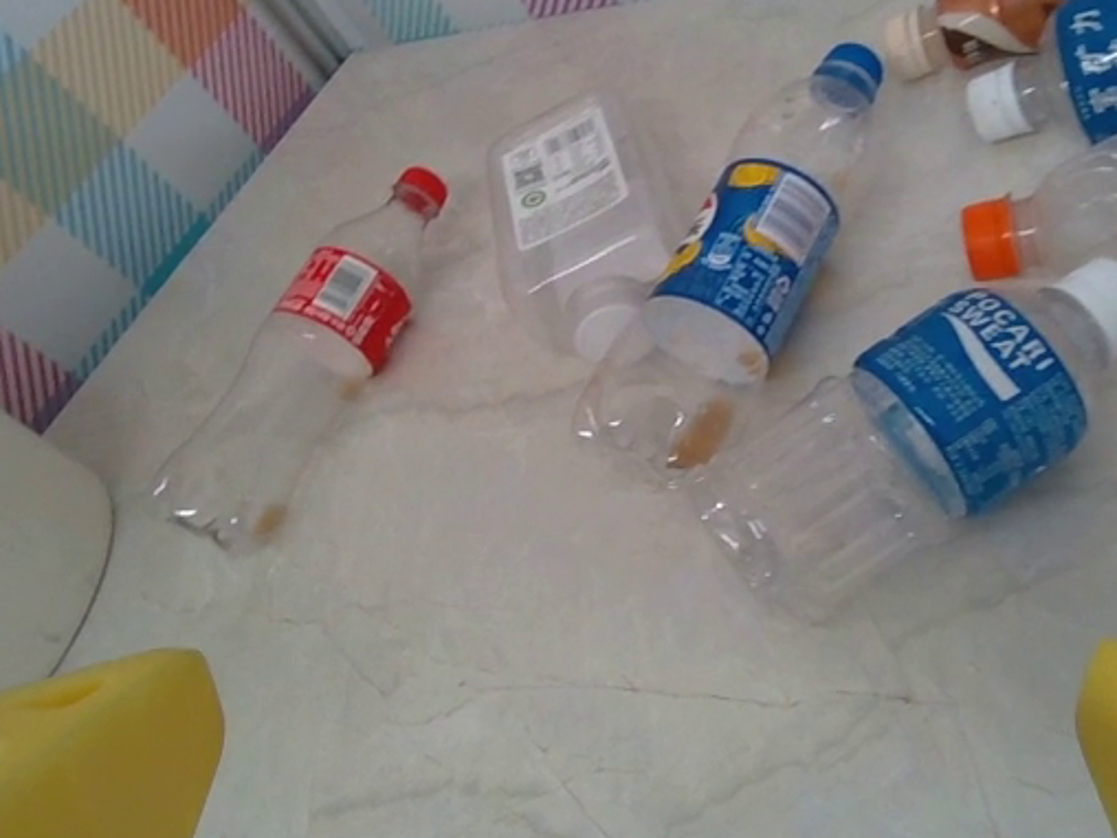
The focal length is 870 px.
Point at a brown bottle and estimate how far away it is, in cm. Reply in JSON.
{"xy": [986, 20], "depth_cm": 39.9}
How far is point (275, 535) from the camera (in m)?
0.443
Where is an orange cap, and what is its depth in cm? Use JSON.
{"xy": [990, 249], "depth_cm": 31.8}
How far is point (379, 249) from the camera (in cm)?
48.3
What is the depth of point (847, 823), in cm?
25.6
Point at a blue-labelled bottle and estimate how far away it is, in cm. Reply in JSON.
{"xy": [665, 399], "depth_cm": 31.7}
